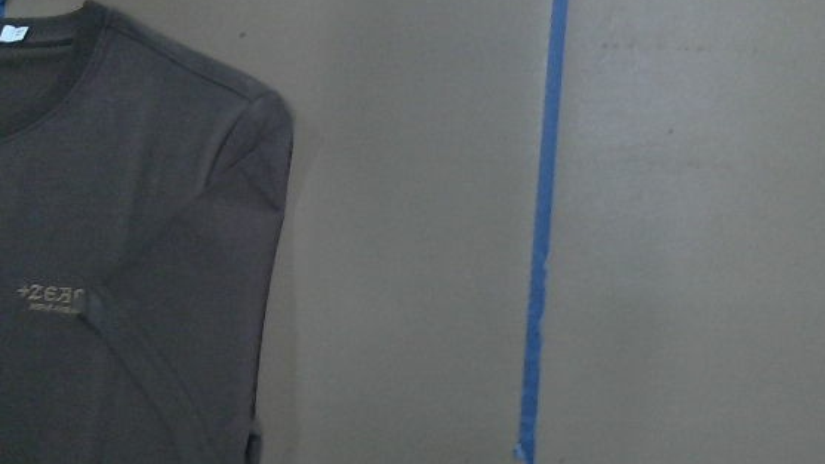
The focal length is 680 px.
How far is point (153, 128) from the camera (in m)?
0.460
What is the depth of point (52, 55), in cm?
47.8
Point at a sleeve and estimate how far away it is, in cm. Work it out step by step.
Pixel: (175, 313)
Opposite edges: (89, 287), (265, 308)
Span in pixels = √((265 - 89)² + (308 - 287)²) = 177 px
True span ≈ 11.8 cm
Distance from the camera = focal length × true span / span in pixels = 680 × 11.8 / 177 = 45.3 cm
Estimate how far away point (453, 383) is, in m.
0.408
